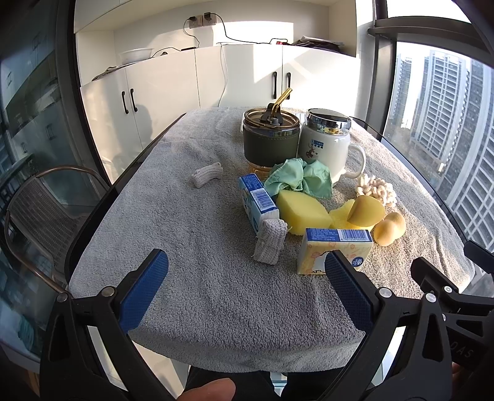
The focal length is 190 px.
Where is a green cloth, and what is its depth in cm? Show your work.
Pixel: (294, 174)
Opposite edges: (298, 190), (299, 158)
Apparent span = sqrt((299 - 298)^2 + (190 - 158)^2) = 32 px
Real span ≈ 4.5 cm
Depth = focal length * real span / apparent span = 190 * 4.5 / 32 = 26.7 cm
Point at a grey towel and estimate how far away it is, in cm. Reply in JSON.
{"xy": [223, 311], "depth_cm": 16.5}
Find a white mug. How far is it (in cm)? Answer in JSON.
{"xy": [324, 135], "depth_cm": 25.3}
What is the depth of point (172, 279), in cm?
19.1
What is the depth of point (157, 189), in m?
0.318
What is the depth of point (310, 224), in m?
0.203
